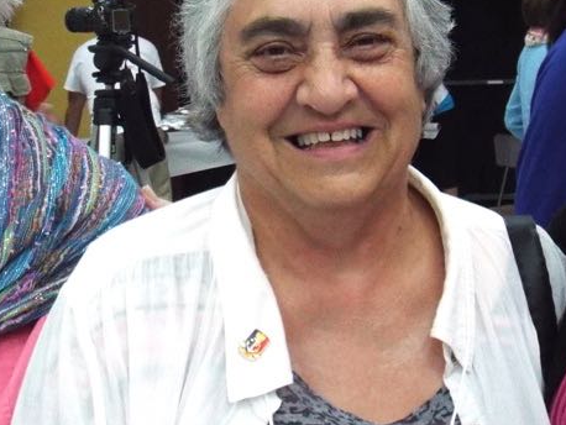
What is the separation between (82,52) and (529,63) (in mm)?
2895

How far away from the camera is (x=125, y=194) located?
6.23ft

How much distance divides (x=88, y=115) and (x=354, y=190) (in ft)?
17.8

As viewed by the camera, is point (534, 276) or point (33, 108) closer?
point (534, 276)

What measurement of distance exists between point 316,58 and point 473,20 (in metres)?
6.88

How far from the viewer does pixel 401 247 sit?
1664mm

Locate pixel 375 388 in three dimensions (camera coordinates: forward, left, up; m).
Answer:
(1.55, -0.11, -0.21)

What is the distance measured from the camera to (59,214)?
1.82m

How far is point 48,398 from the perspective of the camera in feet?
4.98

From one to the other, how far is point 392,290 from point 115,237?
360mm

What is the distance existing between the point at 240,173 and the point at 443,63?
0.30 meters

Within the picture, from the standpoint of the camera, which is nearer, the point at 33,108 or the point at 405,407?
the point at 405,407

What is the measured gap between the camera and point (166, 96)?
6.94 m

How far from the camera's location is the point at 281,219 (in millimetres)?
1616

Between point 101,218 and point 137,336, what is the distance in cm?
36

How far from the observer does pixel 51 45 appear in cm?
727

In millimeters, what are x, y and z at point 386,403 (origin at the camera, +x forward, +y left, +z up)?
(1542, -124, -230)

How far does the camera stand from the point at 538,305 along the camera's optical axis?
1.68m

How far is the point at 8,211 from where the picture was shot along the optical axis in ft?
5.85

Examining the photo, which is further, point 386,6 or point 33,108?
point 33,108

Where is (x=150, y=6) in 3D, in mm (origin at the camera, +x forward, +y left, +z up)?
(7106, 746, 1156)
